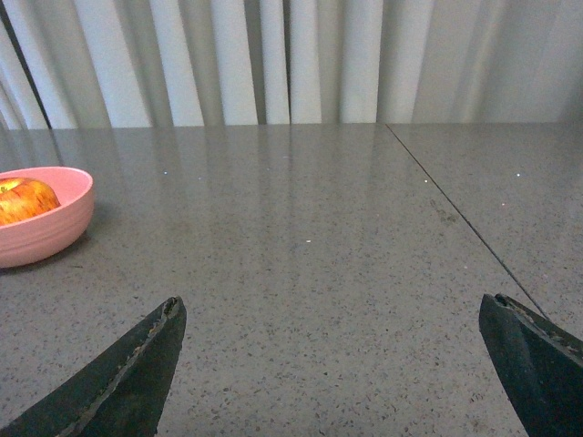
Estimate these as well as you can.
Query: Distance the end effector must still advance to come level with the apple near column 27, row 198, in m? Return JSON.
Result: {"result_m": 0.205}
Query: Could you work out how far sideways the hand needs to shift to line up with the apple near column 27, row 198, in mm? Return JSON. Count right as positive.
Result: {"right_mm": -239}
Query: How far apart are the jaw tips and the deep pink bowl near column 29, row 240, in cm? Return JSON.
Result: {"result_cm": 28.8}
